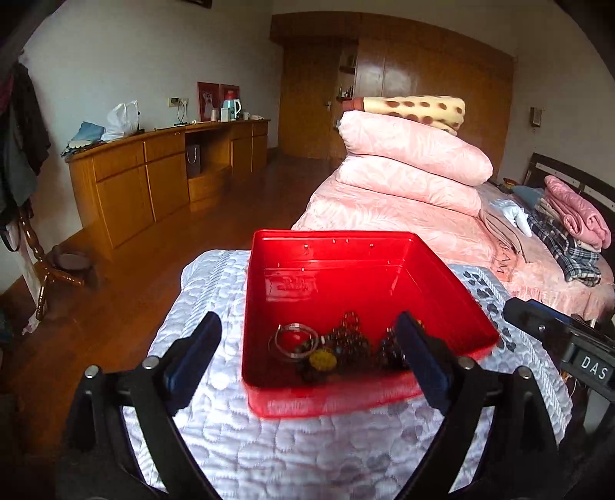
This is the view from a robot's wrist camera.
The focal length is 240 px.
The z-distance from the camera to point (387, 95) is 257.3 cm.
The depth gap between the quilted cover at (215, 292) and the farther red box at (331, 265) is 6.5 cm.
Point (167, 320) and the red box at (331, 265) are 24.8 cm apart.
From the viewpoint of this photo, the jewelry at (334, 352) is 23.0 cm away.
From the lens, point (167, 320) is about 25.0 cm away.
